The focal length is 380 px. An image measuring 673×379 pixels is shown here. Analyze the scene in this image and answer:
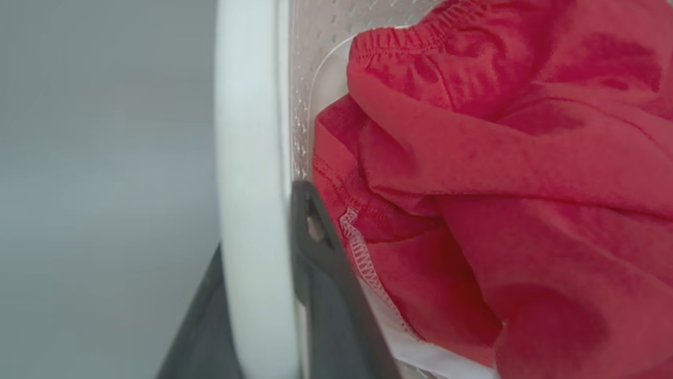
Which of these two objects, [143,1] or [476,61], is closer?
[476,61]

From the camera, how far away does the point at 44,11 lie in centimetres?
19.2

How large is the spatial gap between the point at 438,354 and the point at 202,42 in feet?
0.66

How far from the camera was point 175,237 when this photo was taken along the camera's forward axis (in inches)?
8.32

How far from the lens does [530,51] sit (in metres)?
0.16

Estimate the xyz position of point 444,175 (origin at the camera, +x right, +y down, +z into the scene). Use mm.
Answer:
(36, -5, 134)

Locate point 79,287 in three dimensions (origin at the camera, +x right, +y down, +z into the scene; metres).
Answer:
(-0.145, 0.057, 0.197)

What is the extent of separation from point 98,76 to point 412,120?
18.0 centimetres

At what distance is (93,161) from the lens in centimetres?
20.0

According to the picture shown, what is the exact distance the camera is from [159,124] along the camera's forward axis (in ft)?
0.69

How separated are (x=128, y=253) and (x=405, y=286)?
0.15 m

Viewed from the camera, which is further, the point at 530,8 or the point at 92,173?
the point at 92,173

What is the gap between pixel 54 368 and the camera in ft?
0.63

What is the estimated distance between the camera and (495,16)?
6.56 inches

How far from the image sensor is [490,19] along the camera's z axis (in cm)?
16.7

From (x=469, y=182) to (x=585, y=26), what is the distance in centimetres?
8.2

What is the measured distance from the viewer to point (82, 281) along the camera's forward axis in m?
0.20

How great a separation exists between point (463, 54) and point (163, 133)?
0.16 meters

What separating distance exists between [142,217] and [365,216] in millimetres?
130

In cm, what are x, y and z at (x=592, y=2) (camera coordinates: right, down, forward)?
(9.8, -7.2, 15.7)

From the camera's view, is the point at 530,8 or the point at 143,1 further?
the point at 143,1
